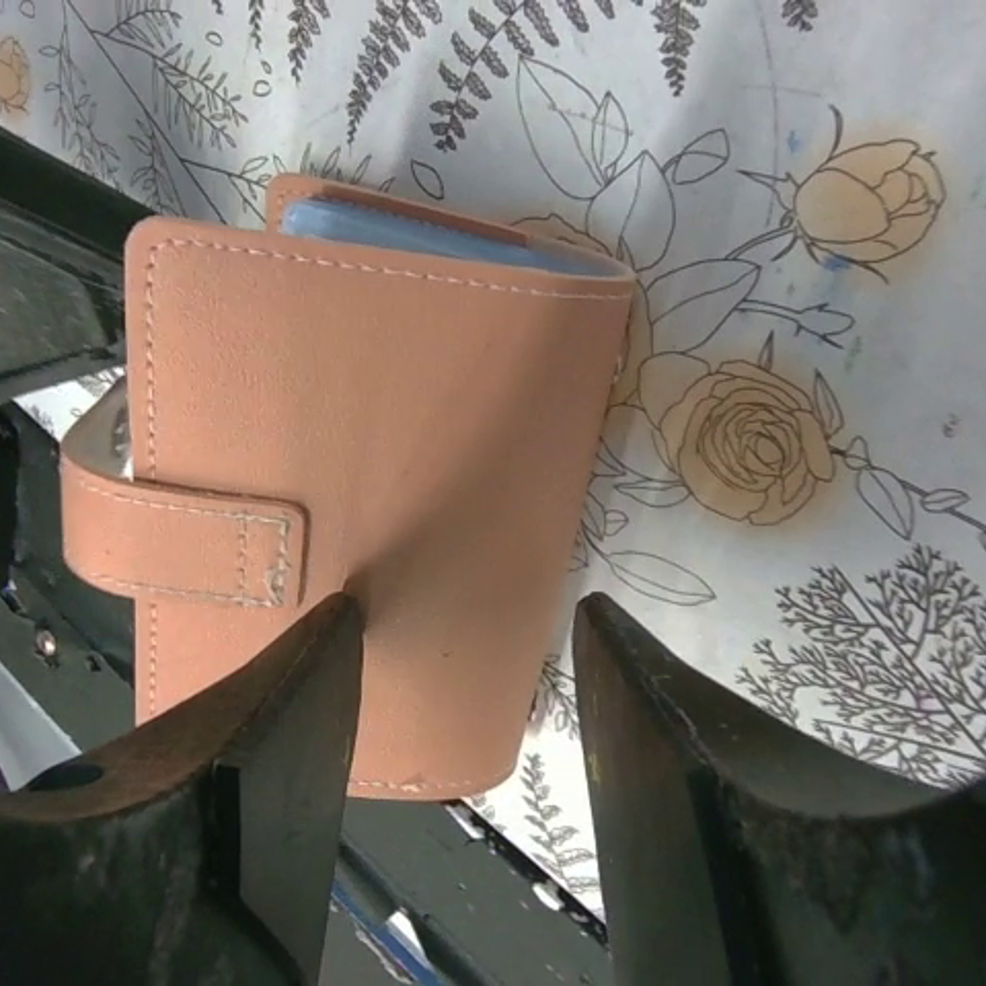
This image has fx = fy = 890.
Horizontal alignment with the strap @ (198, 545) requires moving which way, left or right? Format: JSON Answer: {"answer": "left"}
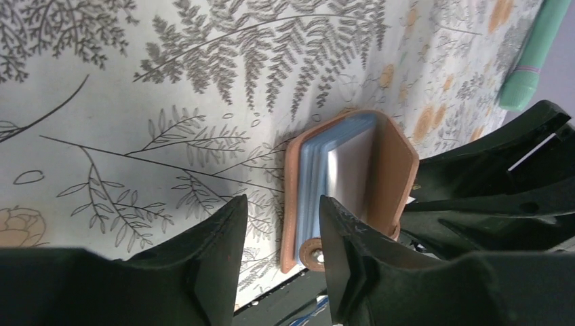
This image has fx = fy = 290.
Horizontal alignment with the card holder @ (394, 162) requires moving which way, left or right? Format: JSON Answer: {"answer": "right"}
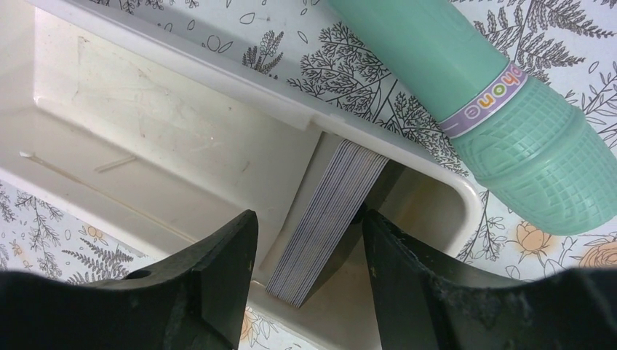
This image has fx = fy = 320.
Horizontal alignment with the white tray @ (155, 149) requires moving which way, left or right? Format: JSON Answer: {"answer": "left"}
